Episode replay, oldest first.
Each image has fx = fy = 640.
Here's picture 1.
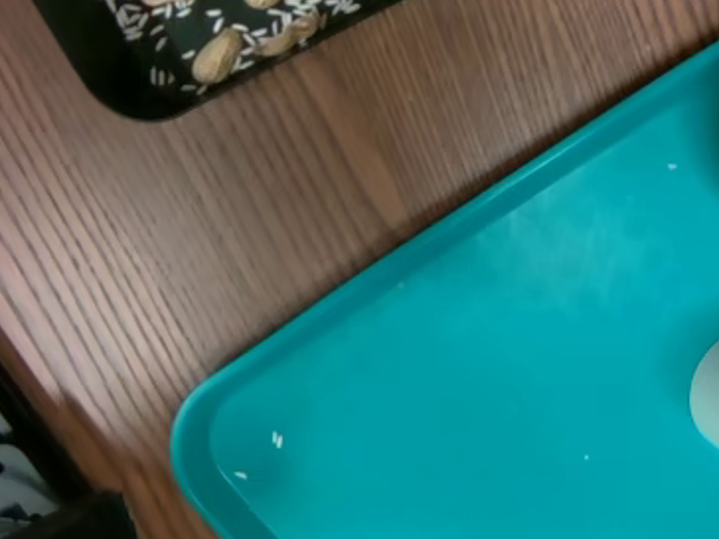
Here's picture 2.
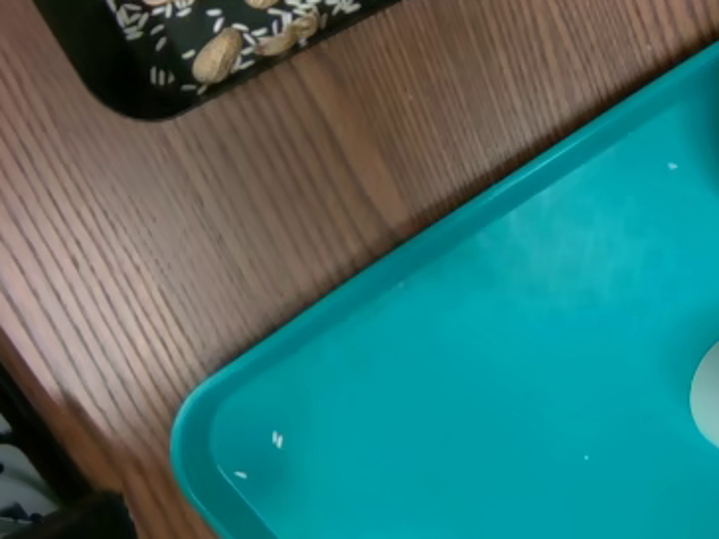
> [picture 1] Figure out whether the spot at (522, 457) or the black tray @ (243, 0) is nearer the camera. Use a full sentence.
Between the black tray @ (243, 0) and the spot at (522, 457), the lens is nearest to the black tray @ (243, 0).
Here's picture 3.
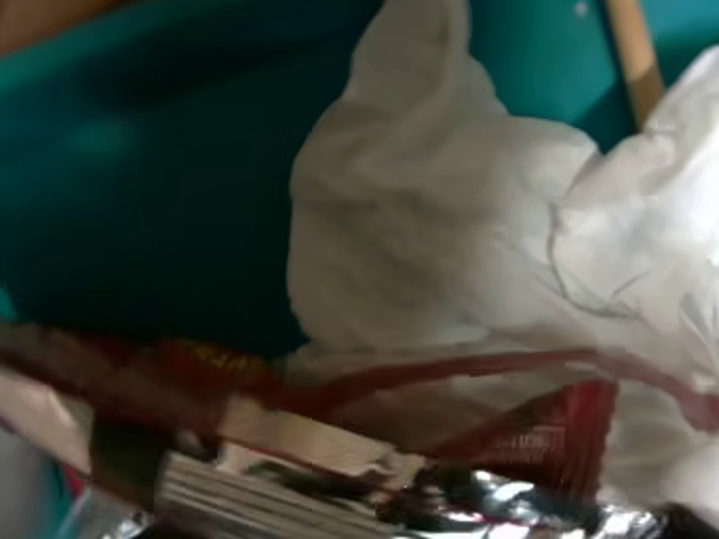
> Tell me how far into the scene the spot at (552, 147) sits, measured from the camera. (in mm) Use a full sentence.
The photo places the spot at (552, 147) at a depth of 89mm.
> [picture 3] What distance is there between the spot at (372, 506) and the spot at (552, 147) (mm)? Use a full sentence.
The actual distance between the spot at (372, 506) and the spot at (552, 147) is close to 54mm.
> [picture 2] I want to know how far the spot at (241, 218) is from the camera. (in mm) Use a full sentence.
The spot at (241, 218) is at a depth of 300mm.
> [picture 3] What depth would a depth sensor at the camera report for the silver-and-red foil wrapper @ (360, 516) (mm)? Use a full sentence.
The distance between the lens and the silver-and-red foil wrapper @ (360, 516) is 79mm.
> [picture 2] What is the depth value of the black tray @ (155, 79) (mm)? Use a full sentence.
The depth of the black tray @ (155, 79) is 285mm.
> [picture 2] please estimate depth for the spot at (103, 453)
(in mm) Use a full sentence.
The distance from the camera to the spot at (103, 453) is 332mm.
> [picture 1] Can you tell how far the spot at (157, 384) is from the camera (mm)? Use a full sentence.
The camera is separated from the spot at (157, 384) by 322mm.
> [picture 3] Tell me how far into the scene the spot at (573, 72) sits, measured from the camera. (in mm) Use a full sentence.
Looking through the camera, the spot at (573, 72) is about 101mm away.
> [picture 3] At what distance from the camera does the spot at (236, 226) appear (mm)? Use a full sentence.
Along the camera's viewing axis, the spot at (236, 226) is 127mm out.
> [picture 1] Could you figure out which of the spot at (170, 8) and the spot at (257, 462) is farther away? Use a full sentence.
When the spot at (170, 8) and the spot at (257, 462) are compared by camera distance, the farther is the spot at (257, 462).
